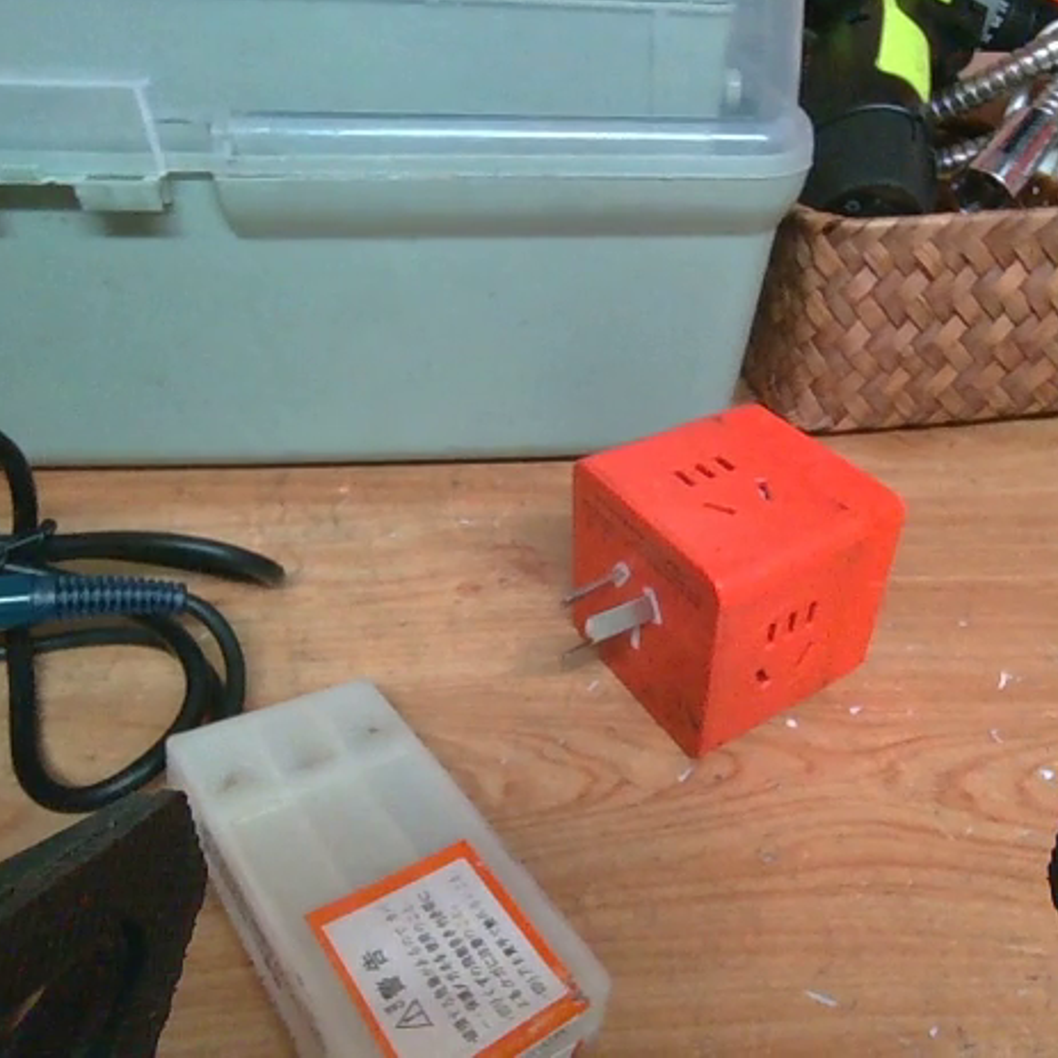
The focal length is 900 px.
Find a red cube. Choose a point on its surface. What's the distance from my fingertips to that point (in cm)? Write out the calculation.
Where the fingertips would meet: pixel (625, 833), depth ≈ 9.5 cm
Red cube: pixel (730, 570), depth ≈ 19.1 cm
Ahead = object depth − fingertip depth = 19.1 − 9.5 = 9.6 cm
Right of the fingertips ≈ 2.3 cm
Down from the fingertips ≈ -2.3 cm
Total distance = √(ahead² + right² + down²) = √(9.6² + 2.3² + (-2.3)²) = 10.1 cm
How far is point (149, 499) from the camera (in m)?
0.30
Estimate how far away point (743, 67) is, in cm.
24.9
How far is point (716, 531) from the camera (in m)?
0.20
